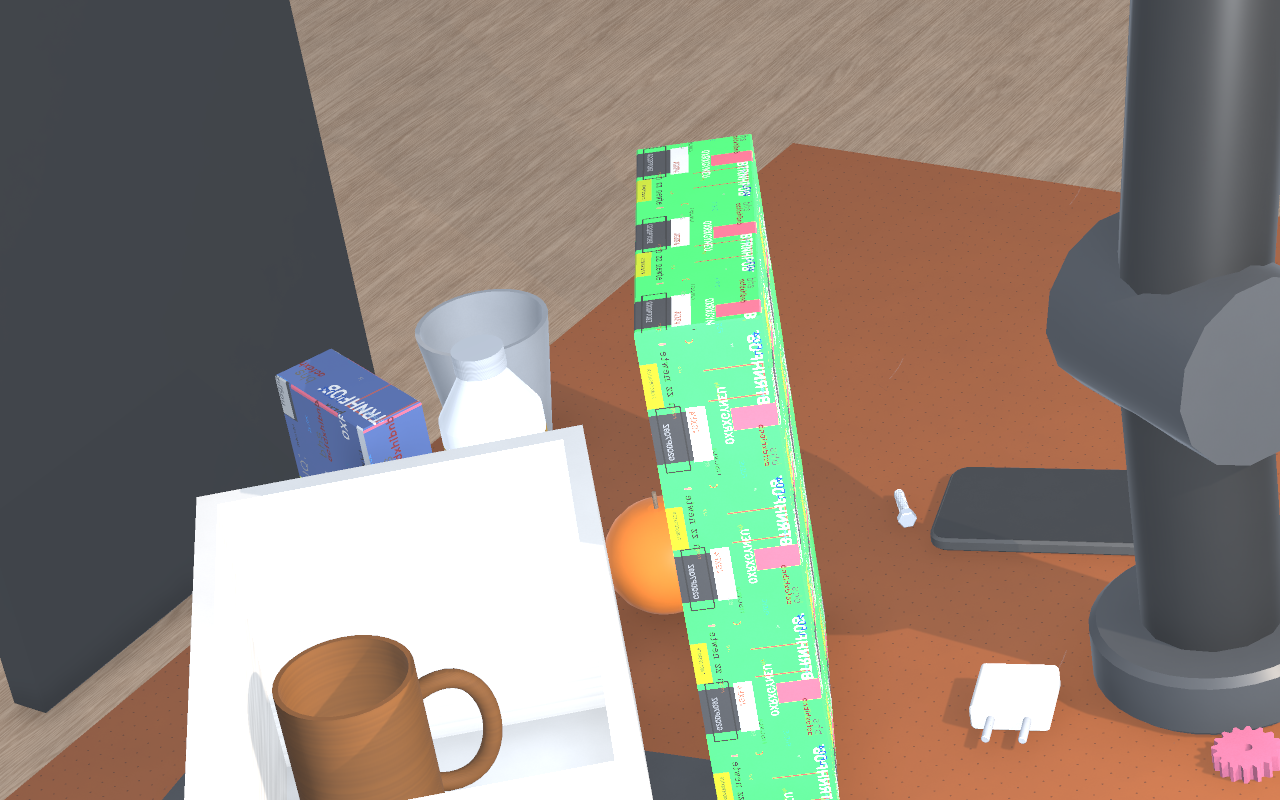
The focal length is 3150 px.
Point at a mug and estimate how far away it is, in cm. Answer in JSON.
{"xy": [375, 735], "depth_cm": 153.6}
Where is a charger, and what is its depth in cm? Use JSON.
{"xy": [1014, 698], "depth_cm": 161.2}
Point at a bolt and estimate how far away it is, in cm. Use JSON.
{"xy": [904, 510], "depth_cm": 179.2}
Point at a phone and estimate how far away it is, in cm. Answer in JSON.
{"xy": [1035, 511], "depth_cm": 177.2}
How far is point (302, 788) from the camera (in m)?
1.566
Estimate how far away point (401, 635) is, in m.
1.645
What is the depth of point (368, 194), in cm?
435.7
